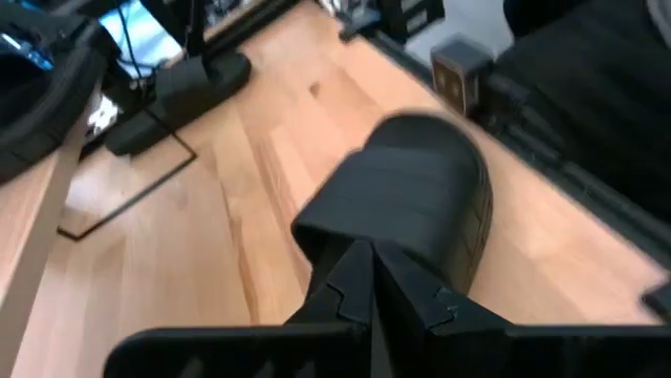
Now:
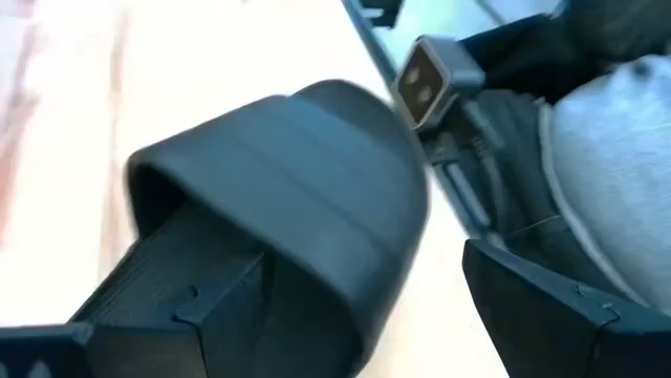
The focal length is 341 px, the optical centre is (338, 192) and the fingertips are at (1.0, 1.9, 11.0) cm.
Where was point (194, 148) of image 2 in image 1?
[318, 209]
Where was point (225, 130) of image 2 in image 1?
[330, 193]
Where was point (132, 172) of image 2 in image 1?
[294, 231]
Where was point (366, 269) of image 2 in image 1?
[433, 236]
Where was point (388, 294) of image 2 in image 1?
[457, 246]
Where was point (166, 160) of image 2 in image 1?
[306, 220]
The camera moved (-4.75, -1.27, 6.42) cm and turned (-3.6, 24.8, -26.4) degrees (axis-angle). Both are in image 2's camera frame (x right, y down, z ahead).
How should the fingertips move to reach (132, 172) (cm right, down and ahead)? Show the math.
In image 1: (294, 231)
Lens distortion: small, but the point shifts too little to triangulate reliably
Estimated depth ~ 10.7 cm
Right of the camera = (x - centre x) * depth / focal length = (132 - 338) * 10.7 / 341 = -6.5 cm
Down from the camera = (y - centre y) * depth / focal length = (172 - 192) * 10.7 / 341 = -0.6 cm
Offset = (right, down, depth) - fingertips = (-6.5, -0.6, 10.7) - (1.0, 1.9, 11.0) = (-7.5, -2.5, -0.3) cm
Is that point where the fingertips would close? no
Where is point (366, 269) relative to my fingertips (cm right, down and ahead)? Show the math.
In image 1: (433, 236)
Lens distortion: small
With the camera's turn undone = (433, 236) rotated by (3.6, -24.8, 26.4) degrees = (263, 218)
Shift in x = 263 - 366 = -103 px
Pixels from centre = 263 - 338 = -75 px
Depth = (focal length * move right - pixels from centre * move ahead) / shift = (341 * (-4.75) - (-75) * 6.42) / (-103) = (-1619.75 - (-481.5)) / (-103) = -1138.25 / (-103) = 11.1 cm
Right of the camera = (x - centre x) * depth / focal length = (366 - 338) * 11.1 / 341 = 0.9 cm
Down from the camera = (y - centre y) * depth / focal length = (269 - 192) * 11.1 / 341 = 2.5 cm
Offset = (right, down, depth) - fingertips = (0.9, 2.5, 11.1) - (1.0, 1.9, 11.0) = (-0.1, 0.6, 0.1) cm
Is that point where the fingertips would close? yes
